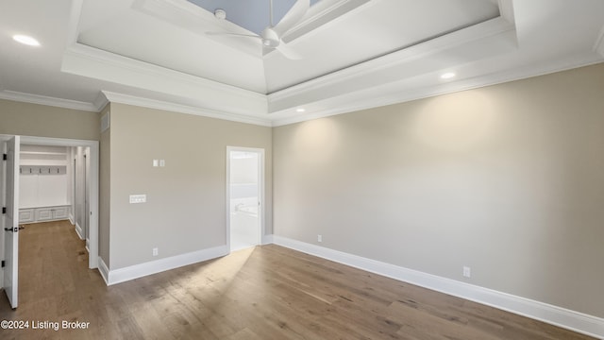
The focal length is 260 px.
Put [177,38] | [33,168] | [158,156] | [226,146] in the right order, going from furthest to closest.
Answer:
[33,168], [226,146], [158,156], [177,38]

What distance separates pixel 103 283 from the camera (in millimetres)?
3830

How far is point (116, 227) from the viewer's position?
388 centimetres

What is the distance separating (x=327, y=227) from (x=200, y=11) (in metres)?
3.89

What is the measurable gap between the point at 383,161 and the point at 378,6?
2.19 metres

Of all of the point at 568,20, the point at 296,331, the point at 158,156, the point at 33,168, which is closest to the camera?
the point at 568,20

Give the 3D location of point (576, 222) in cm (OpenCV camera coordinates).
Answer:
(284, 54, 269)

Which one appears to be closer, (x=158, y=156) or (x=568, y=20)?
(x=568, y=20)

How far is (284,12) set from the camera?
3.04 m

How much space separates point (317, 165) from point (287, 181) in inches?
36.8

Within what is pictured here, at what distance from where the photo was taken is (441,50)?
118 inches

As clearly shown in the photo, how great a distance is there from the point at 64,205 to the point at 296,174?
28.1ft

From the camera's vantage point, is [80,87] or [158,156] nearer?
[80,87]

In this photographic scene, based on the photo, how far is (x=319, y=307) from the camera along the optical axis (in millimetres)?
3174

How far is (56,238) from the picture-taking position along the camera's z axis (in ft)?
20.8

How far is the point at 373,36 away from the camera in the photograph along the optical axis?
10.3ft

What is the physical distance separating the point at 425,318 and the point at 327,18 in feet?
11.9

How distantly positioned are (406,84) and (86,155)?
6.28m

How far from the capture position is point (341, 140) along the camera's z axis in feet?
15.5

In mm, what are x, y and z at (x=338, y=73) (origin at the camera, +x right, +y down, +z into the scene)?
(549, -1462, 3928)

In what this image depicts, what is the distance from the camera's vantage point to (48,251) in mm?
5297

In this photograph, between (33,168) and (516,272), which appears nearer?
(516,272)

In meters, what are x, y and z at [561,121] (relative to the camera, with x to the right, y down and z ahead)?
(2.76, -0.52, 2.77)
